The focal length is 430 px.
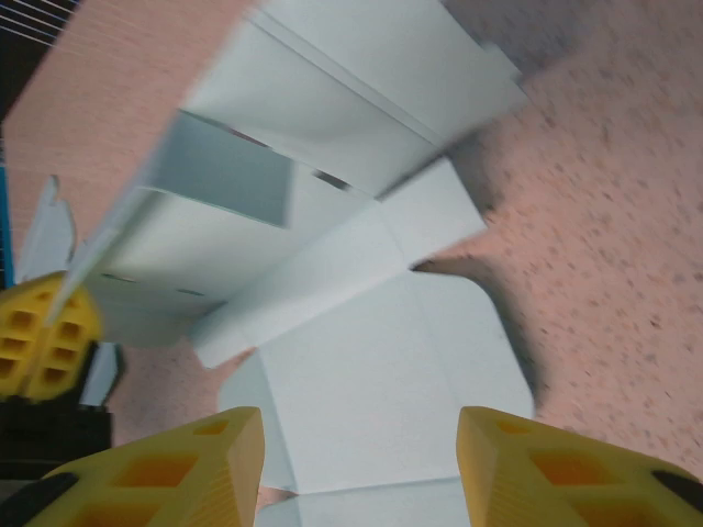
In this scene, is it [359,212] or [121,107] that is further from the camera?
[121,107]

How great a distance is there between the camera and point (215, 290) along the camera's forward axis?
0.292 meters

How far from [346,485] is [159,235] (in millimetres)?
179

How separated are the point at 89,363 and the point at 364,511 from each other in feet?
0.570

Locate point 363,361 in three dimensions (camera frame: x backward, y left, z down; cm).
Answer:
(-24.7, -0.6, 5.4)

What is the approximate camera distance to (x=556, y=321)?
18.2cm

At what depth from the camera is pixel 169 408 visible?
38.3 centimetres

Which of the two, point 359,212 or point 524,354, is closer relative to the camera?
point 524,354

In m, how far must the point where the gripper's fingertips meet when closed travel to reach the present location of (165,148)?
0.109

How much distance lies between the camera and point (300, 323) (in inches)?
10.93

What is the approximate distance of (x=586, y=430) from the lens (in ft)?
0.577

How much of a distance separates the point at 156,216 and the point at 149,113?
0.806 feet

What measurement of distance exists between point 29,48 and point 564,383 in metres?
0.712

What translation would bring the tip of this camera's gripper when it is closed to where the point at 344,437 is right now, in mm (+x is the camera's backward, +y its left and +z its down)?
(-164, 7, 67)

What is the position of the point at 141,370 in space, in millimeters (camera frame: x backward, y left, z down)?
(-416, 206, 100)

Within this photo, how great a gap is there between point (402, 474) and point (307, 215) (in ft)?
0.487

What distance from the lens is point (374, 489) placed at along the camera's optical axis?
0.799 ft

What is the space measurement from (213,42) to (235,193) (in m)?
0.246

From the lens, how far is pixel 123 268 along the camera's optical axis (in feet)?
0.792

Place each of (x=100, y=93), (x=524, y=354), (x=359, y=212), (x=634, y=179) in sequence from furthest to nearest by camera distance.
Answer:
1. (x=100, y=93)
2. (x=359, y=212)
3. (x=524, y=354)
4. (x=634, y=179)

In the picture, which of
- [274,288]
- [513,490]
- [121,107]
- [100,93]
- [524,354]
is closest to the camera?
[513,490]

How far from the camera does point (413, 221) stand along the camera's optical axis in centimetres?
21.1

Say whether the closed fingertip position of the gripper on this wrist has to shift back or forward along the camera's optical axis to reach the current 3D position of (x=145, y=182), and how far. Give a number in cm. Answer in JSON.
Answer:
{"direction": "forward", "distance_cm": 4.3}

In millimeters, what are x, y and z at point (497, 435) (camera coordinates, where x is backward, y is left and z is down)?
(-74, -25, 29)

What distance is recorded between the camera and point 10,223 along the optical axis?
0.743 m

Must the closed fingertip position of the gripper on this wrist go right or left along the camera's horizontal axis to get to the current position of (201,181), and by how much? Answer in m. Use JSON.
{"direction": "left", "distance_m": 0.052}

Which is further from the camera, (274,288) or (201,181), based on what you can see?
(274,288)
